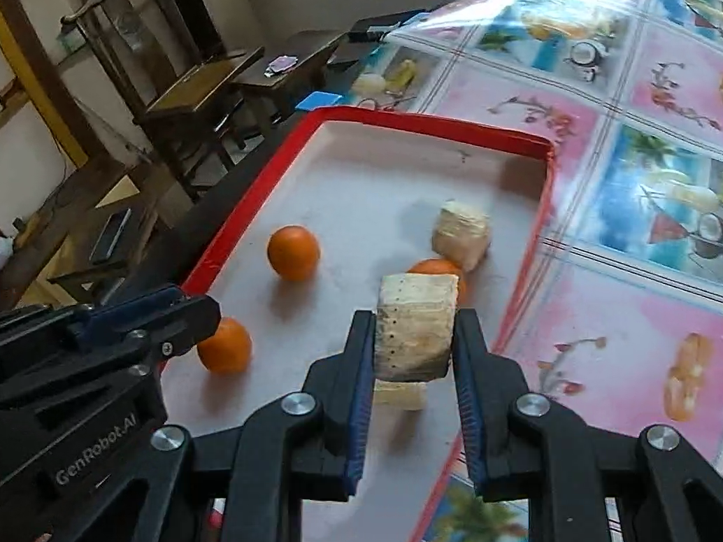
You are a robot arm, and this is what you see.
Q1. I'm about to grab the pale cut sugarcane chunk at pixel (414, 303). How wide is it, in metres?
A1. 0.019 metres.

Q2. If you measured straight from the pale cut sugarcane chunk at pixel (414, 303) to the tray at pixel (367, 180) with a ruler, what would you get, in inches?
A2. 8.3 inches.

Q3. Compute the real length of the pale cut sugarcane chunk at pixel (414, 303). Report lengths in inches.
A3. 1.1 inches.

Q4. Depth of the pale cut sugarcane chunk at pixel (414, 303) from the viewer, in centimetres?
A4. 10.6 centimetres.

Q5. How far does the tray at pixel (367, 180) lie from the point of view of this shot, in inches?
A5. 12.1 inches.

